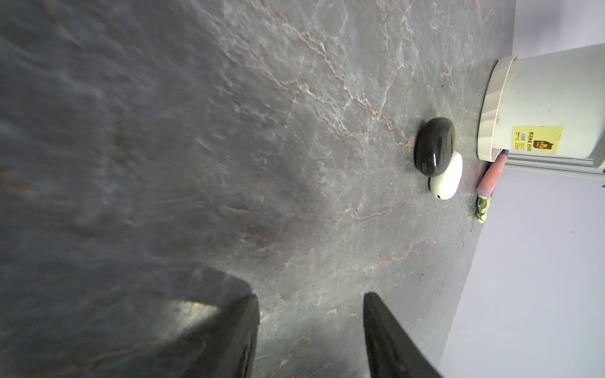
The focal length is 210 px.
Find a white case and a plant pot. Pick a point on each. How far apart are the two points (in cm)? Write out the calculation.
White case: pixel (446, 180), depth: about 21.8 cm
Plant pot: pixel (539, 105), depth: about 29.2 cm
Difference across the image: about 20.5 cm
Depth difference = 29.2 - 21.8 = 7.4 cm
Straight-line distance = sqrt(difference across the image^2 + depth difference^2) = sqrt(20.5^2 + 7.4^2) = 21.8 cm
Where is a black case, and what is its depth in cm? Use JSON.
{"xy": [433, 146], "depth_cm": 17.6}
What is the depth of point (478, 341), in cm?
61.3
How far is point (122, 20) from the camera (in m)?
0.053
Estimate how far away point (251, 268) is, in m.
0.094
